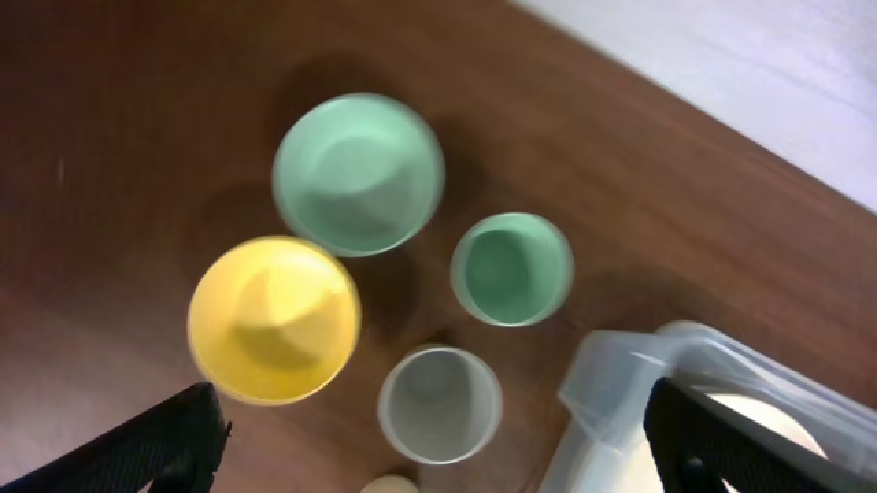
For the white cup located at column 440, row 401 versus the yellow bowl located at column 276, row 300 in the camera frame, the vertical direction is down.
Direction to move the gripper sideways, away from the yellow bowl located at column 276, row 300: right.
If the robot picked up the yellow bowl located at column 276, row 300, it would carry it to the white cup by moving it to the right in the frame.
